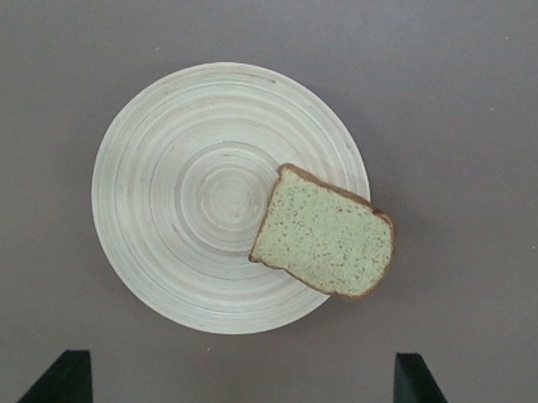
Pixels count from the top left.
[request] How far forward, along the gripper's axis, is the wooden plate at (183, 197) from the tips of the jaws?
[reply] Moving straight along its axis, the tool tip reaches the level of the wooden plate at (183, 197) after 41.0 centimeters.
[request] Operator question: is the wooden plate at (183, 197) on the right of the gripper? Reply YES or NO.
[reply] NO
